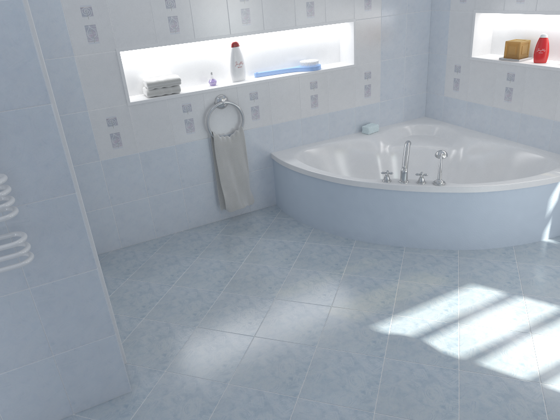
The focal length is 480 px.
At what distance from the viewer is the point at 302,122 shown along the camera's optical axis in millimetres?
3800

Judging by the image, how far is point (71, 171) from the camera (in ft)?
6.45

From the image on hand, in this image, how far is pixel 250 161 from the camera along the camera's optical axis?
146 inches

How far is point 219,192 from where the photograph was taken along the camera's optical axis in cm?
364

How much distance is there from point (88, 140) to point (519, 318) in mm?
2731

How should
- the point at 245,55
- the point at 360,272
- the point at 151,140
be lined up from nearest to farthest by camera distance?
the point at 360,272 → the point at 151,140 → the point at 245,55

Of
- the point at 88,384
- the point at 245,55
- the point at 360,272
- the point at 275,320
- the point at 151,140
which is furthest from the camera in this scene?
the point at 245,55

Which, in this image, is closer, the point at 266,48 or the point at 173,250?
the point at 173,250

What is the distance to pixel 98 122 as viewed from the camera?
3112 millimetres

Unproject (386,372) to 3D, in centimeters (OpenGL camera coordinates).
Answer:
(49, -74, -222)

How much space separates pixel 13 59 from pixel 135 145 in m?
1.71

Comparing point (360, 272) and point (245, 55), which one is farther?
point (245, 55)

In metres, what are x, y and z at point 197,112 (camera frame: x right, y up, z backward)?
(-0.58, 0.68, -3.38)

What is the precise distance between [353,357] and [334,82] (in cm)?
226

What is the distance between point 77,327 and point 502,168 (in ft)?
9.91

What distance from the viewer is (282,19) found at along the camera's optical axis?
3.43 metres

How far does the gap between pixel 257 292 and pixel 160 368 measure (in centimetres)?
74

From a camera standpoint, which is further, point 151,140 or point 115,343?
point 151,140

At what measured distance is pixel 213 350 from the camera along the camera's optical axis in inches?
96.0

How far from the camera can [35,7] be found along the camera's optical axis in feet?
9.00

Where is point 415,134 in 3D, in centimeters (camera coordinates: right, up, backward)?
(116, 65, -417)

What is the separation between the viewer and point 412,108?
4.25m

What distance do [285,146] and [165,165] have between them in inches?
37.4
